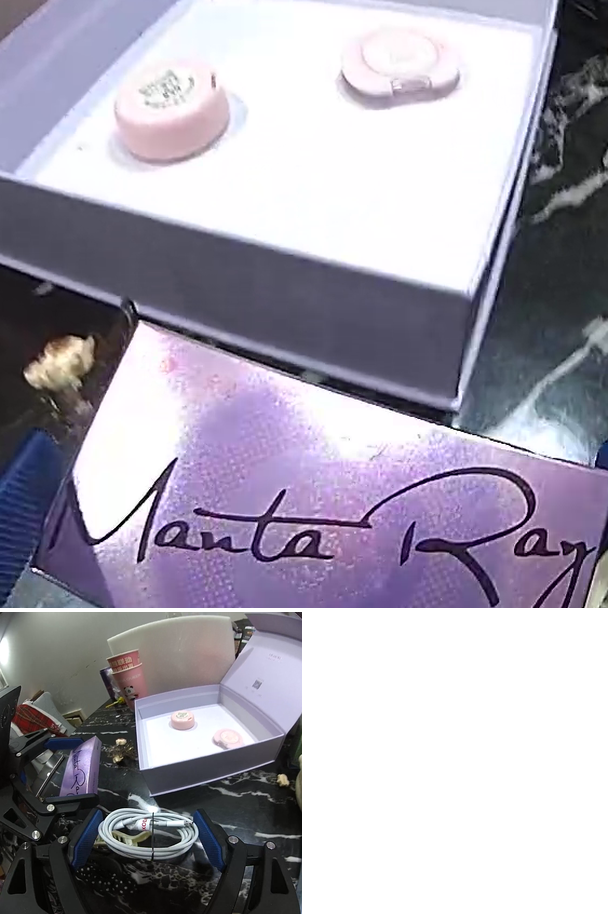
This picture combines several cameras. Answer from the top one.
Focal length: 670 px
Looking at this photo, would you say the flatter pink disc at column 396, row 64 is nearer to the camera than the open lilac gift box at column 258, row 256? no
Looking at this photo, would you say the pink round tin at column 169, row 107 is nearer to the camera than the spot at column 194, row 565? no
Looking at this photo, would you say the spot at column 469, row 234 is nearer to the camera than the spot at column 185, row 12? yes
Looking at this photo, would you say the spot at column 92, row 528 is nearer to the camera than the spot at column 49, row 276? yes
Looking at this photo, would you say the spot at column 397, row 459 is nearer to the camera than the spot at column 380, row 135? yes
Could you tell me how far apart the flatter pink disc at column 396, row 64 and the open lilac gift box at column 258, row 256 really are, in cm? 15.1
